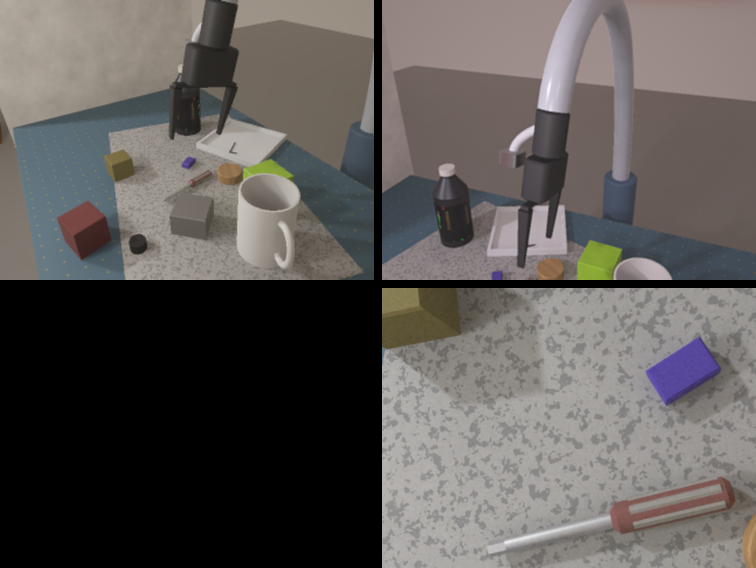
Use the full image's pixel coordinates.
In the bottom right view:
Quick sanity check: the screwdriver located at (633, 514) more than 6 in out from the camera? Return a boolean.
True

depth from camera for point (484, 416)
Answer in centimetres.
27.5 cm

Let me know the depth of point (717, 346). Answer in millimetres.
254 mm

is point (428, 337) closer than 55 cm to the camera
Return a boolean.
True

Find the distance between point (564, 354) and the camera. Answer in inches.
10.6 in

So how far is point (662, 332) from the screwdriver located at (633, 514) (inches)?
3.7 in

